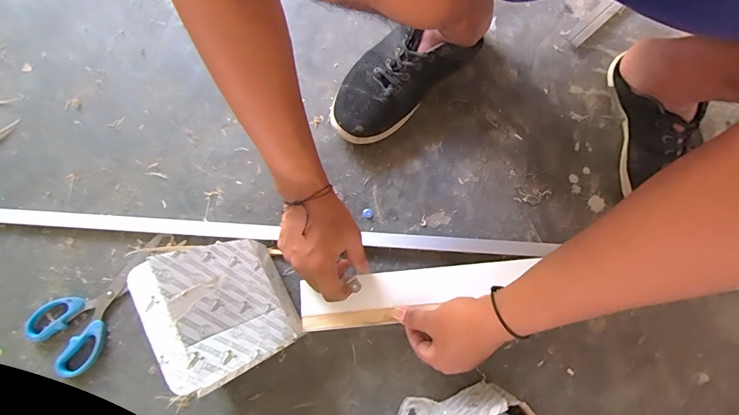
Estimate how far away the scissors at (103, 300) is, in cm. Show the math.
Opposite edges: (36, 341), (163, 234)
Real span across the view ~ 20.9 cm
Apparent span = sqrt((163 - 36)**2 + (341 - 234)**2) = 166 px
Focal length ~ 380 px
Distance from the camera = focal length * real span / apparent span = 380 * 20.9 / 166 = 47.8 cm
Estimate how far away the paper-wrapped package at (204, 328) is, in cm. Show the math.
Opposite edges: (149, 256), (205, 395)
Real span across the view ~ 14.7 cm
Apparent span = sqrt((205 - 149)**2 + (395 - 256)**2) = 150 px
Distance from the camera = focal length * real span / apparent span = 380 * 14.7 / 150 = 37.2 cm
